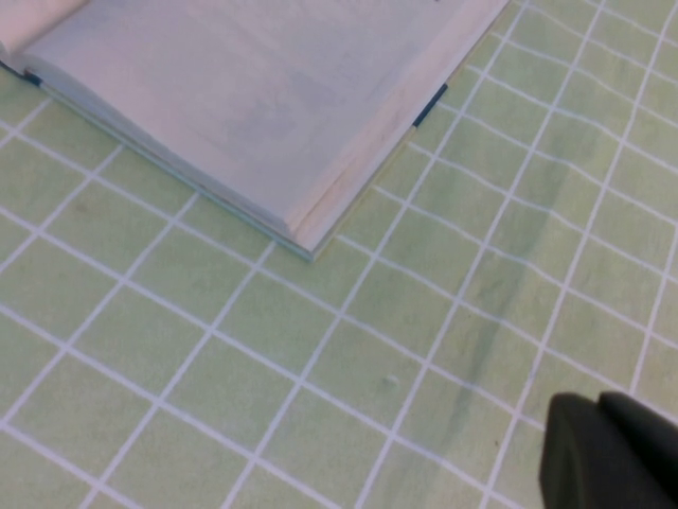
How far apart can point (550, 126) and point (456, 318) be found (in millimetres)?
149

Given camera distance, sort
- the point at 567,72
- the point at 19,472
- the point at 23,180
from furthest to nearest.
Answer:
1. the point at 567,72
2. the point at 23,180
3. the point at 19,472

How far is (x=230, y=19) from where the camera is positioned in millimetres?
364

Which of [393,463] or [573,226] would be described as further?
[573,226]

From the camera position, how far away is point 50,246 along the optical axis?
0.30 meters

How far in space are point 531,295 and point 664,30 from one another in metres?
0.25

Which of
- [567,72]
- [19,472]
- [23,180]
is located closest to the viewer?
[19,472]

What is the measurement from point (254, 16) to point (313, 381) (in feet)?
0.70

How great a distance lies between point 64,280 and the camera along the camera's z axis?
0.29 m

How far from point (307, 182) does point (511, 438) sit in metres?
0.15

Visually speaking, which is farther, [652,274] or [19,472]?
[652,274]

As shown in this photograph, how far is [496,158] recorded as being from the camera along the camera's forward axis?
36.8cm

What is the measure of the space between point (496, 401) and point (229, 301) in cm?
13.2

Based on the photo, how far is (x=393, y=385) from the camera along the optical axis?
29.3 cm

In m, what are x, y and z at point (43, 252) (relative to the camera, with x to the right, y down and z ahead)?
(-0.134, -0.007, 0.296)

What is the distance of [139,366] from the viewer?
27.8 cm

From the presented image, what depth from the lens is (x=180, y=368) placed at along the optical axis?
0.921 feet

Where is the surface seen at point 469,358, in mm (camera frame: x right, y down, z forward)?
(63, 43, 305)

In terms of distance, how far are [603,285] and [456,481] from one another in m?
0.14

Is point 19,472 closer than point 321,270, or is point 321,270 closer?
point 19,472

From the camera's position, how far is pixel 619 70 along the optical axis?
422mm

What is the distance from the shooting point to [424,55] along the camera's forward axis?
0.38m

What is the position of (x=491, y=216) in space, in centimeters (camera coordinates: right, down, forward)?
(8.3, -2.8, 34.7)
